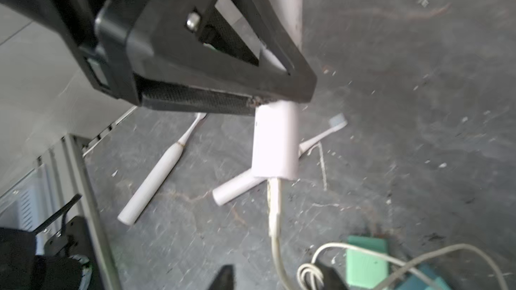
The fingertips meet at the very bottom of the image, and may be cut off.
Is it a move to the right to line the TCP up with the green adapter at pixel (365, 267)? Yes or no?
yes

how far forward must the claw go to be level with the green adapter at pixel (365, 267)
10.0 centimeters

